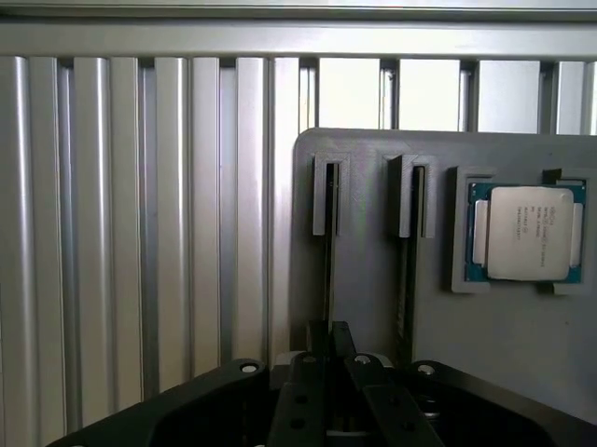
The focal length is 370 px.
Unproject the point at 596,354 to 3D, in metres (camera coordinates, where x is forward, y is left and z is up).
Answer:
(0.177, -0.146, -0.062)

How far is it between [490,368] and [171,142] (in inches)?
7.56

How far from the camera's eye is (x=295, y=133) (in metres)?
0.181

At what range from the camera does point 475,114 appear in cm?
18.2

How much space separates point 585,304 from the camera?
0.176 meters

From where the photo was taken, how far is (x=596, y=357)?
0.177m

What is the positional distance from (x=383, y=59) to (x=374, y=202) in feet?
0.238

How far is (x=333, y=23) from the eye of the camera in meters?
0.181

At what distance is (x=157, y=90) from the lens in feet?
0.593

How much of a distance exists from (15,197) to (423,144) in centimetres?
20.3

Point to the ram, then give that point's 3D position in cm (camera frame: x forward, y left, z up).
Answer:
(328, 243), at (16.1, -1.4, -0.7)

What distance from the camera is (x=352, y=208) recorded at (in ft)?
0.570

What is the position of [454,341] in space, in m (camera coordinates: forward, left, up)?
(0.176, -0.076, -0.055)

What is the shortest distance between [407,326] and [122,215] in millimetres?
148

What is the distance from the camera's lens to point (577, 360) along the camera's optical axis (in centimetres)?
17.7

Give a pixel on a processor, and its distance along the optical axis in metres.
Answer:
[526, 234], 0.161 metres

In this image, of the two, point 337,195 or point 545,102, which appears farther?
point 545,102

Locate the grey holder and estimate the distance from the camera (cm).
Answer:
(373, 306), 17.6 cm

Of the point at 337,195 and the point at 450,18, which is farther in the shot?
the point at 450,18
